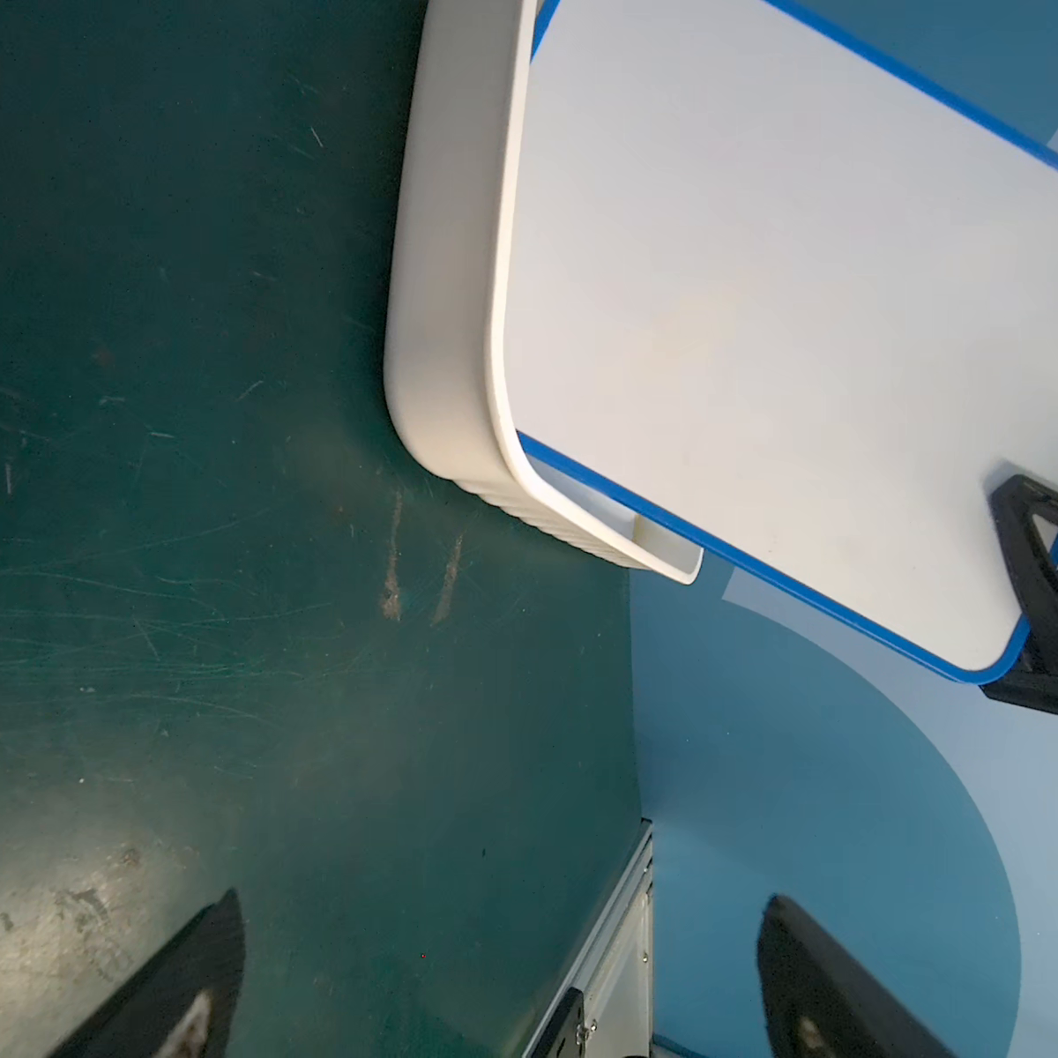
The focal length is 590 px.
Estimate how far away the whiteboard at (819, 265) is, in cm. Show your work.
Actual span ≈ 20.4 cm
Endpoints: (679, 532), (916, 82)
Span in pixels = √((916 − 679)² + (532 − 82)²) = 509 px
Distance from the camera = focal length × actual span ÷ span in pixels = 590 × 20.4 ÷ 509 = 23.6 cm
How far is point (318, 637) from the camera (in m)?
0.23
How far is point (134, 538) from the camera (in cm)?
17.3
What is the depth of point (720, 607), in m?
0.54
